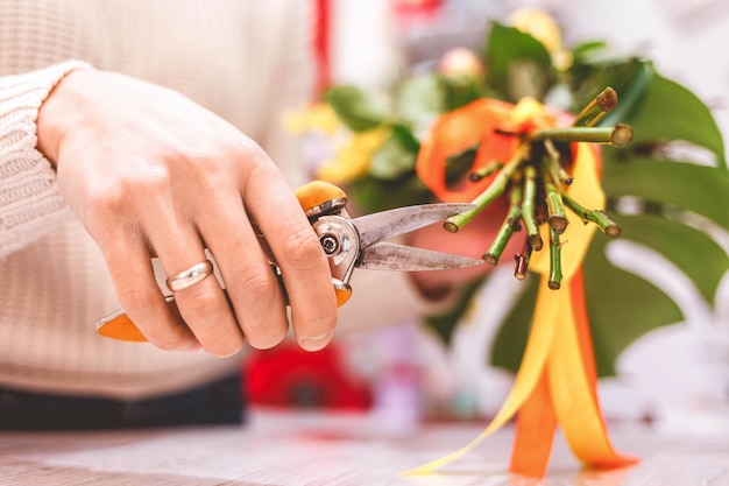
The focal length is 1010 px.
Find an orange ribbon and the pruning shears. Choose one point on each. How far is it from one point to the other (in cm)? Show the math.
Orange ribbon: pixel (558, 358), depth ≈ 52.0 cm
Pruning shears: pixel (345, 244), depth ≈ 46.2 cm
Difference in the image plane ≈ 12.3 cm
Depth difference = 52.0 - 46.2 = 5.8 cm
Distance = √(difference in the image plane² + depth difference²) = √(12.3² + 5.8²) = 13.6 cm
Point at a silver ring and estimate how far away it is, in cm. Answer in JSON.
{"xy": [190, 276], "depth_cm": 43.0}
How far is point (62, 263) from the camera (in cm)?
68.4
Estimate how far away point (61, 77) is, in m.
0.483
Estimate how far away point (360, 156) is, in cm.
73.1
